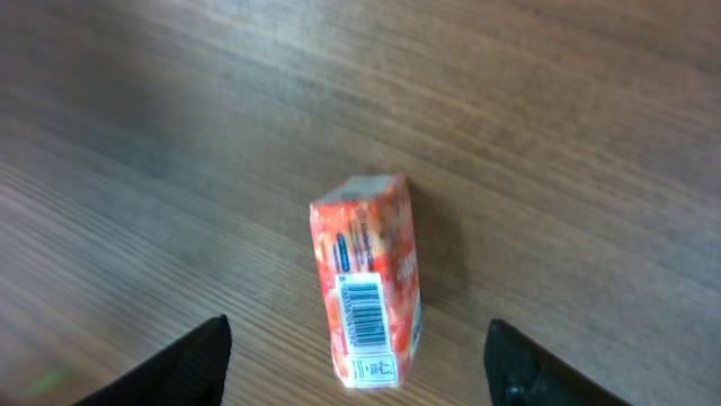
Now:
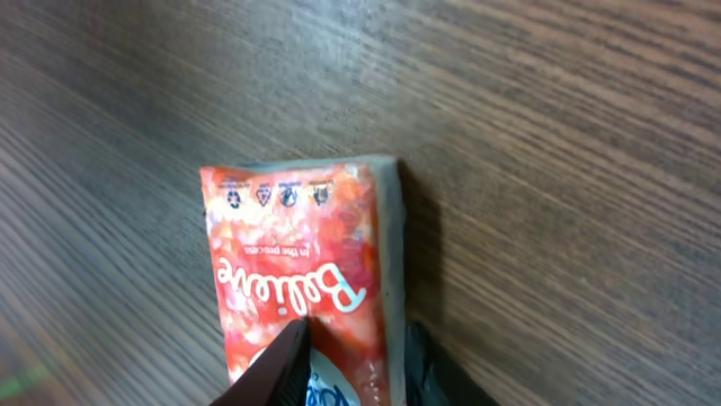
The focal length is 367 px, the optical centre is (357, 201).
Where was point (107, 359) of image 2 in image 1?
[142, 339]
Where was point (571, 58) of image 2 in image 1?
[413, 121]
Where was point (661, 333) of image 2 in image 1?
[473, 259]
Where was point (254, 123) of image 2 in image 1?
[234, 165]
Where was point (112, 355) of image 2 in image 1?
[146, 335]
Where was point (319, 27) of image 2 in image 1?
[270, 104]
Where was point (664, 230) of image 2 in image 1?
[467, 208]
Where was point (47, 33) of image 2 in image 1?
[57, 106]
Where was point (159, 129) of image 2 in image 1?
[164, 172]
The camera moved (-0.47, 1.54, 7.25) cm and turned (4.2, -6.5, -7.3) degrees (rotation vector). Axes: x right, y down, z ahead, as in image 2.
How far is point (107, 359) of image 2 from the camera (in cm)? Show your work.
Same point in image 1: (142, 339)
Lens distortion: small
With the camera's turn undone = (142, 339) rotated by (-4.2, 6.5, 7.3) degrees = (173, 336)
Parallax in x = 173 - 107 = 66 px
Pixels from centre = 173 - 357 = -184 px
Depth = (focal length * move right - pixels from centre * move ahead) / parallax = (367 * (-0.47) - (-184) * 7.25) / 66 = (-172.49 - (-1334)) / 66 = 1161.51 / 66 = 17.6 cm
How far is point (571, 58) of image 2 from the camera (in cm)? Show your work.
Same point in image 1: (413, 121)
Lens distortion: small
With the camera's turn undone = (413, 121) rotated by (-4.2, 6.5, 7.3) degrees = (464, 158)
Parallax in x = 464 - 571 = -107 px
Pixels from centre = 464 - 357 = 107 px
Depth = (focal length * move right - pixels from centre * move ahead) / parallax = (367 * (-0.47) - 107 * 7.25) / (-107) = (-172.49 - 775.75) / (-107) = -948.24 / (-107) = 8.9 cm
